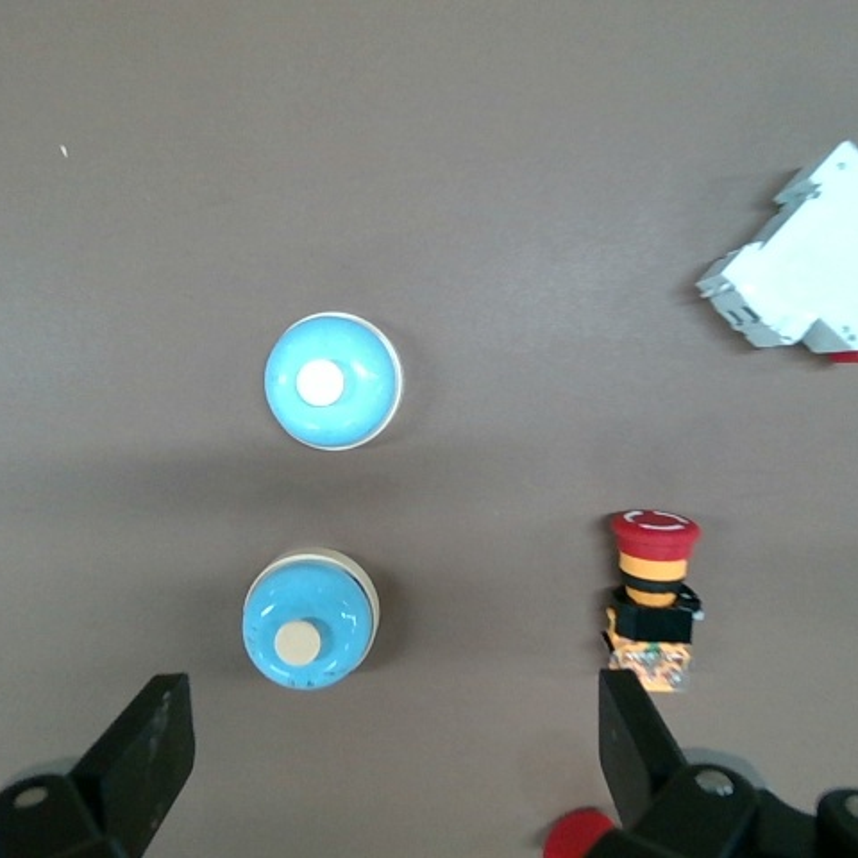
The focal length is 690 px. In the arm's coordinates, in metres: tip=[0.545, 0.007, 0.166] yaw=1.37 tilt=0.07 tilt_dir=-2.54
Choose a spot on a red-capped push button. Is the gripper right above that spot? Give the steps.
Red-capped push button: pixel (653, 597)
Going straight down, the gripper lands at: (433, 533)
Offset right in the image: about 0.099 m
Offset up in the image: about -0.025 m
Image right, in the arm's axes = (cos(yaw), sin(yaw)) = (cos(1.37), sin(1.37)) = (0.199, 0.980)
Image up, in the arm's axes = (-sin(yaw), cos(yaw)) = (-0.980, 0.199)
Move = offset right * image right + offset up * image up = 0.099 * (0.199, 0.980) + (-0.025) * (-0.980, 0.199) = (0.044, 0.092) m
Target = tip + move = (0.545, 0.007) + (0.044, 0.092) = (0.589, 0.099) m
Distance to move = sqrt(0.044^2 + 0.092^2) = 0.102 m
Lined up (within 0.02 m)? 0.102 >= 0.02, so no
